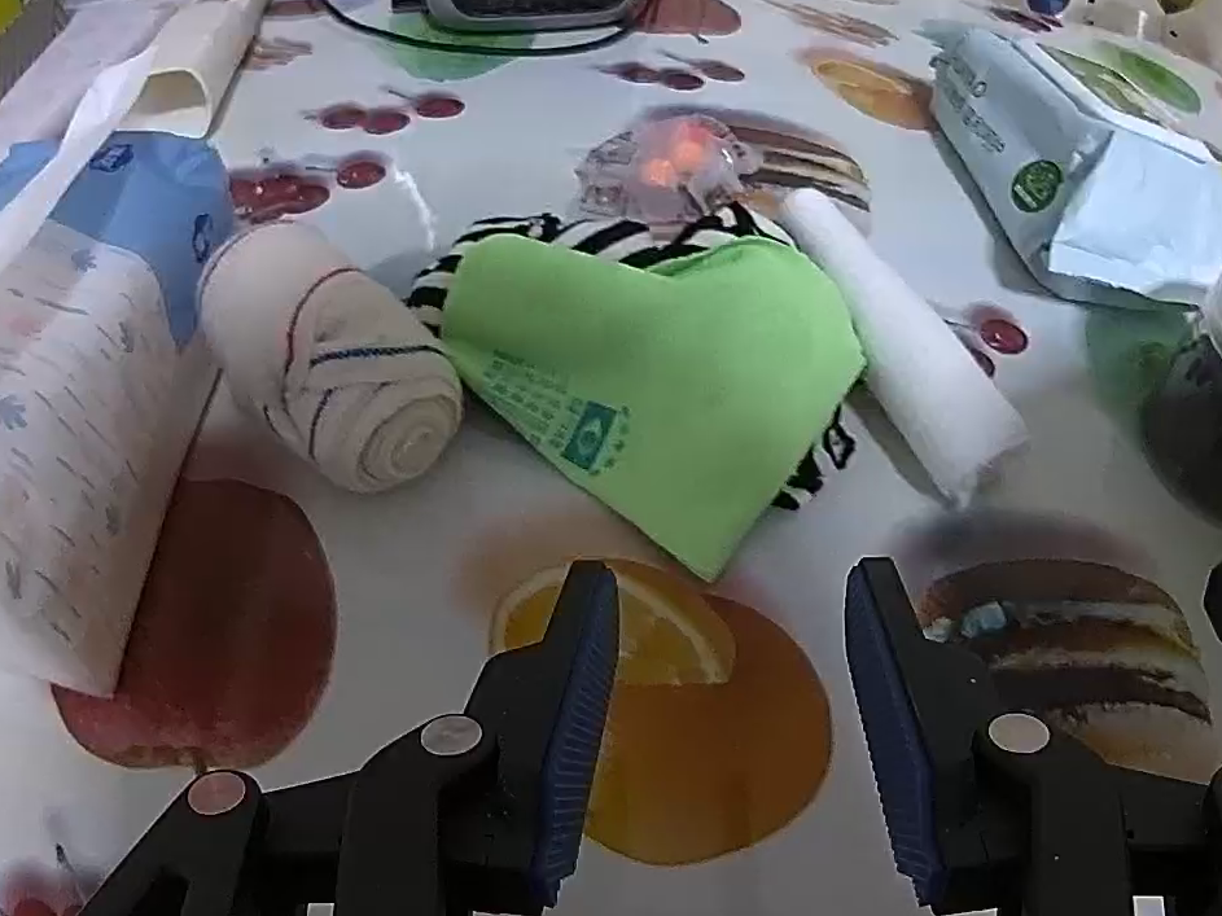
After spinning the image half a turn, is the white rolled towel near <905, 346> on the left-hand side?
Yes.
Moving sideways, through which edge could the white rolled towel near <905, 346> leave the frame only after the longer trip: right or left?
Left.
